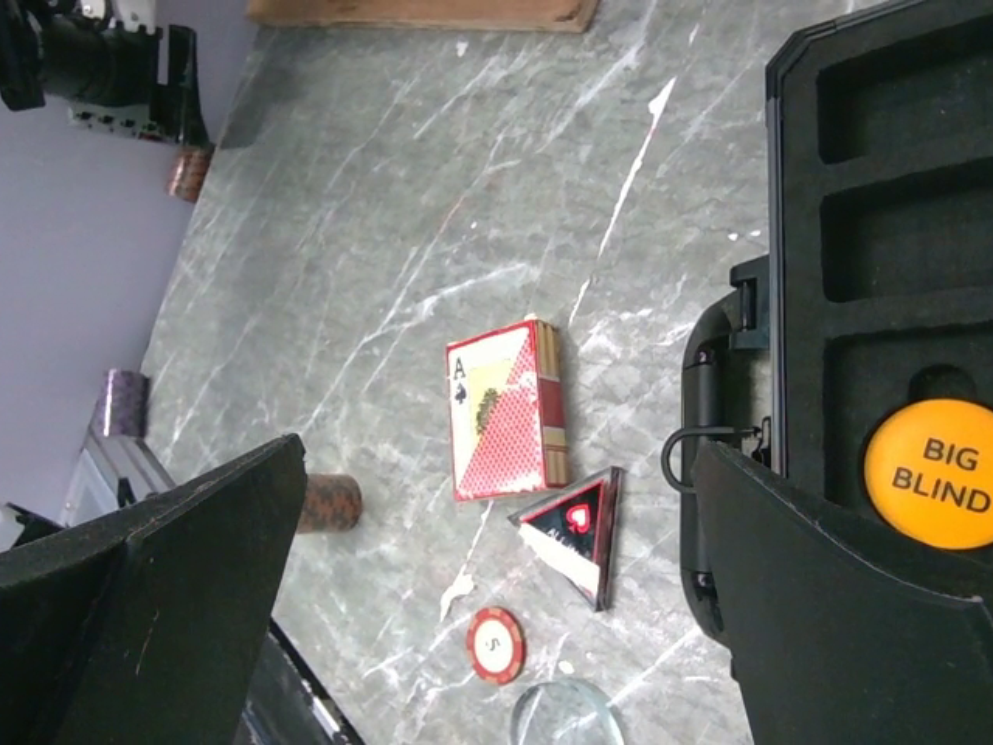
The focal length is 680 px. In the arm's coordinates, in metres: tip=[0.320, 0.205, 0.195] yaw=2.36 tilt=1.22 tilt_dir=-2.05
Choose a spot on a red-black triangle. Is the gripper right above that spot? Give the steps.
Red-black triangle: pixel (574, 528)
Going straight down, the gripper lands at: (779, 493)
Offset right in the picture ≈ -0.101 m
Offset up in the picture ≈ -0.014 m
Picture right, in the arm's axes = (cos(yaw), sin(yaw)) = (cos(2.36), sin(2.36)) = (-0.710, 0.704)
Picture up, in the arm's axes = (-sin(yaw), cos(yaw)) = (-0.704, -0.710)
Move = offset right · picture right + offset up · picture up = -0.101 · (-0.710, 0.704) + (-0.014) · (-0.704, -0.710) = (0.082, -0.061) m
New position = tip + move = (0.320, 0.205) + (0.082, -0.061) = (0.402, 0.144) m
Distance to move = √(0.082² + (-0.061)²) = 0.102 m
Lined up (within 0.02 m)? 0.102 ≥ 0.02, so no
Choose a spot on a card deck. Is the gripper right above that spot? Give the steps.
Card deck: pixel (505, 412)
Going straight down, the gripper lands at: (779, 493)
Offset right in the picture ≈ -0.134 m
Offset up in the picture ≈ 0.047 m
Picture right, in the arm's axes = (cos(yaw), sin(yaw)) = (cos(2.36), sin(2.36)) = (-0.710, 0.704)
Picture up, in the arm's axes = (-sin(yaw), cos(yaw)) = (-0.704, -0.710)
Move = offset right · picture right + offset up · picture up = -0.134 · (-0.710, 0.704) + 0.047 · (-0.704, -0.710) = (0.062, -0.128) m
New position = tip + move = (0.320, 0.205) + (0.062, -0.128) = (0.382, 0.077) m
Distance to move = √(0.062² + (-0.128)²) = 0.142 m
Lined up (within 0.02 m)? 0.142 ≥ 0.02, so no
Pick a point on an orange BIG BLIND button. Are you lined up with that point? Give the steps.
Orange BIG BLIND button: pixel (950, 474)
Going straight down, the gripper lands at: (779, 493)
Offset right in the picture ≈ 0.068 m
Offset up in the picture ≈ 0.001 m
Picture right, in the arm's axes = (cos(yaw), sin(yaw)) = (cos(2.36), sin(2.36)) = (-0.710, 0.704)
Picture up, in the arm's axes = (-sin(yaw), cos(yaw)) = (-0.704, -0.710)
Move = offset right · picture right + offset up · picture up = 0.068 · (-0.710, 0.704) + 0.001 · (-0.704, -0.710) = (-0.049, 0.047) m
New position = tip + move = (0.320, 0.205) + (-0.049, 0.047) = (0.271, 0.252) m
Distance to move = √((-0.049)² + 0.047²) = 0.068 m
Lined up (within 0.02 m)? 0.068 ≥ 0.02, so no
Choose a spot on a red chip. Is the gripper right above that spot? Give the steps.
Red chip: pixel (495, 644)
Going straight down, the gripper lands at: (779, 493)
Offset right in the picture ≈ -0.159 m
Offset up in the picture ≈ -0.076 m
Picture right, in the arm's axes = (cos(yaw), sin(yaw)) = (cos(2.36), sin(2.36)) = (-0.710, 0.704)
Picture up, in the arm's axes = (-sin(yaw), cos(yaw)) = (-0.704, -0.710)
Move = offset right · picture right + offset up · picture up = -0.159 · (-0.710, 0.704) + (-0.076) · (-0.704, -0.710) = (0.166, -0.058) m
New position = tip + move = (0.320, 0.205) + (0.166, -0.058) = (0.486, 0.147) m
Distance to move = √(0.166² + (-0.058)²) = 0.176 m
Lined up (within 0.02 m)? 0.176 ≥ 0.02, so no
